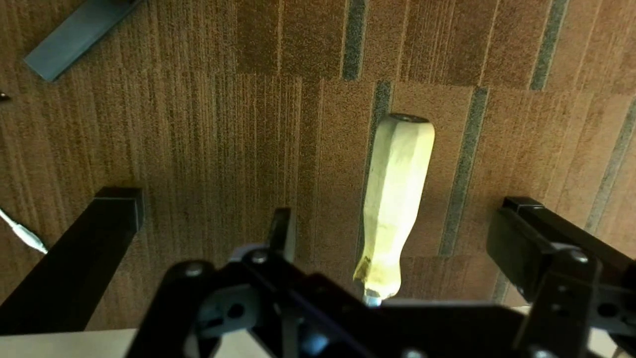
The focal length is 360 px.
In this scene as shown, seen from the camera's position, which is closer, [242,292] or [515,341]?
[515,341]

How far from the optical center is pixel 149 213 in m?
1.06

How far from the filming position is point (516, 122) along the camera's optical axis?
1164 mm

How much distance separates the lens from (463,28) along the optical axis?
1.01 metres

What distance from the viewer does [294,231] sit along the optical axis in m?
1.17

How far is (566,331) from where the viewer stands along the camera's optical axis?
76 mm

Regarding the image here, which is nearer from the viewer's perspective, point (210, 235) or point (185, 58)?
point (185, 58)

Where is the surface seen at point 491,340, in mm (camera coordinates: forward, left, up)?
(84, -39, -37)

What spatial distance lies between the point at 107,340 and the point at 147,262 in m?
0.65

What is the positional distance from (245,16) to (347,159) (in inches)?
18.92

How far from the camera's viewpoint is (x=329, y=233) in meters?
1.20

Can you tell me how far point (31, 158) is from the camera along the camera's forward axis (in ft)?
3.12

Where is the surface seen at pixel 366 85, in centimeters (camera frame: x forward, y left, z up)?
(102.6, -12.8, 26.7)

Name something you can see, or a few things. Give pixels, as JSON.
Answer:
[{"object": "white cable connector", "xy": [30, 238]}]

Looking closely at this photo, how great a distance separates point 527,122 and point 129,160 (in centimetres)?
120.6

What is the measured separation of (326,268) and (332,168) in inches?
14.31

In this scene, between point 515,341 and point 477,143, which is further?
point 477,143

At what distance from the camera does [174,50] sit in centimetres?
91.1
